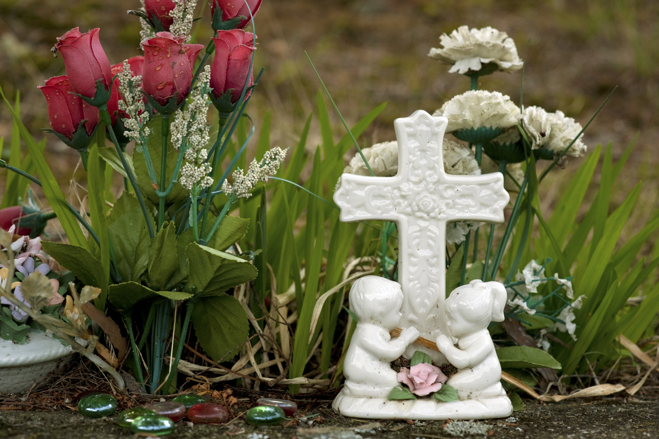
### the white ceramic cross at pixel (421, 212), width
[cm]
It measures about 11.2 cm.

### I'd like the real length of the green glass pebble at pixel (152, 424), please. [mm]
That's around 25 mm.

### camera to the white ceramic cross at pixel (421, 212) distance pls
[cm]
Looks like 54.6 cm.

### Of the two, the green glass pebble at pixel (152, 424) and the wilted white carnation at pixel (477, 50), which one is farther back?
I think the wilted white carnation.

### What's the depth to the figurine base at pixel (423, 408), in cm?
Roughly 51.5 cm.

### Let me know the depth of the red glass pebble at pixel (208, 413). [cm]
I'd estimate 49.4 cm.

